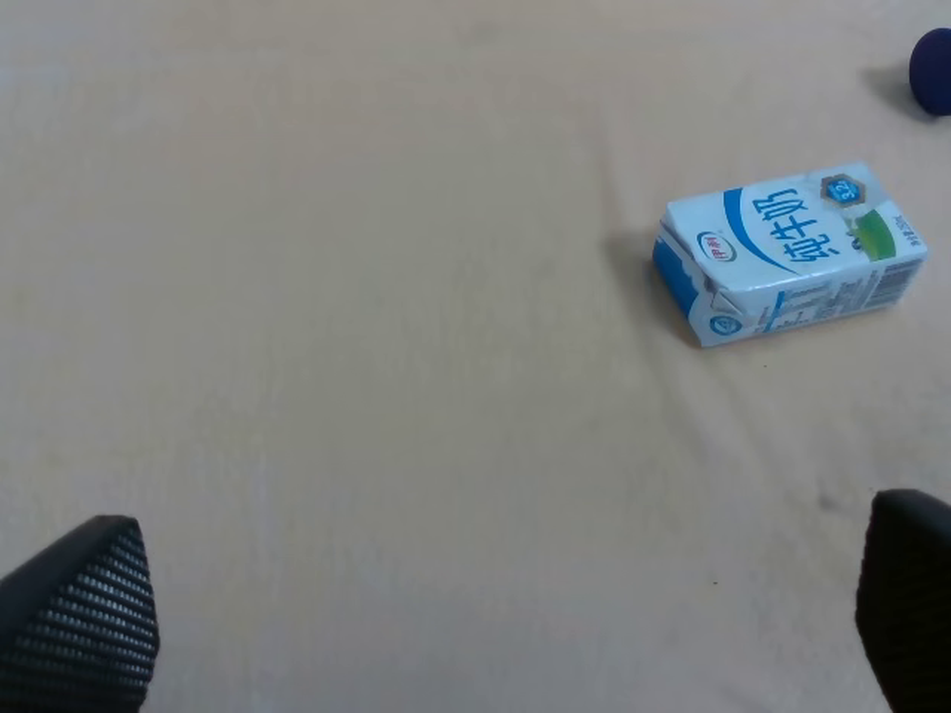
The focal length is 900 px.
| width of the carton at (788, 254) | 7.1 cm. |
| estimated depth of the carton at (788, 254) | 42.1 cm. |
